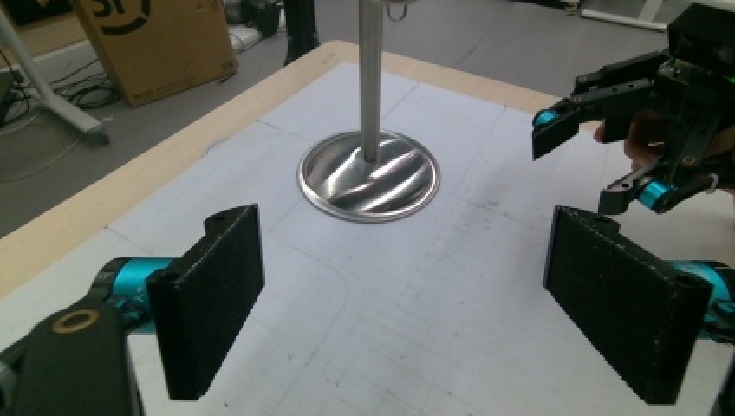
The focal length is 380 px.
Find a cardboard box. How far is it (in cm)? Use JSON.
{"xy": [160, 39], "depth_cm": 153.5}
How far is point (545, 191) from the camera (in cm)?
38.2
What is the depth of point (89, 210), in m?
0.35
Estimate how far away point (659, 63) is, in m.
0.25
